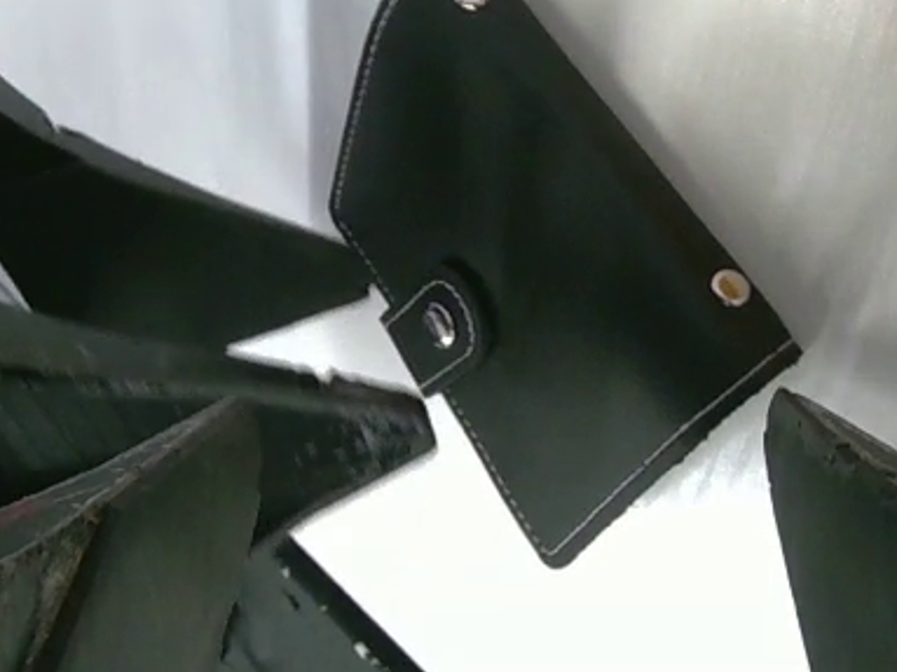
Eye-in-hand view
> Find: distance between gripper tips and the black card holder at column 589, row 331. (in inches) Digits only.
1
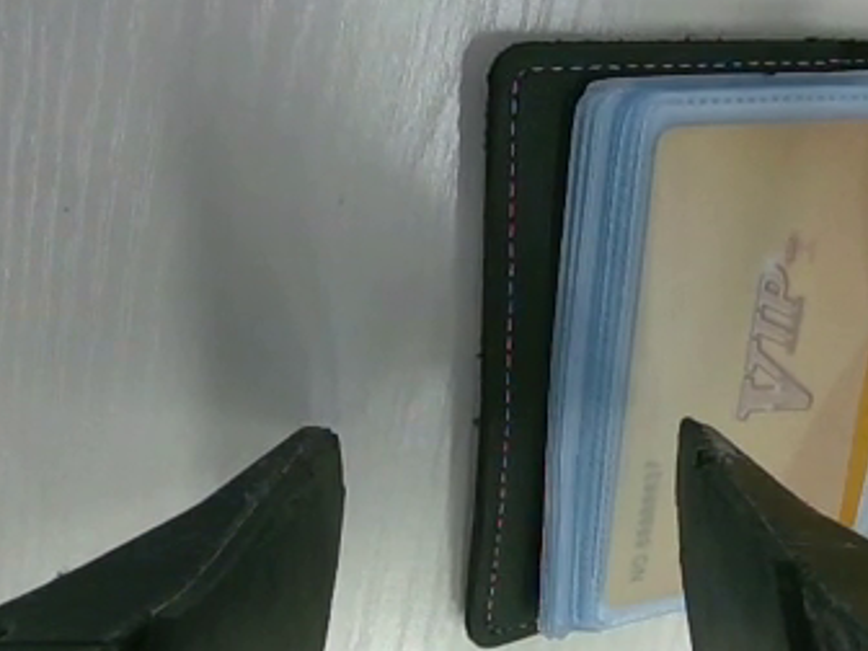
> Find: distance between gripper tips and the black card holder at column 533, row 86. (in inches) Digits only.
2
